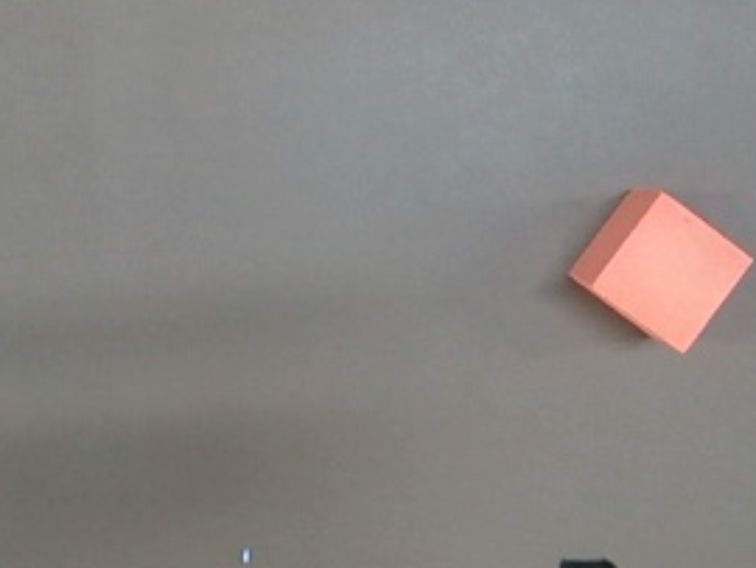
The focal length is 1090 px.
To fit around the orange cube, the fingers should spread 0.07 m.
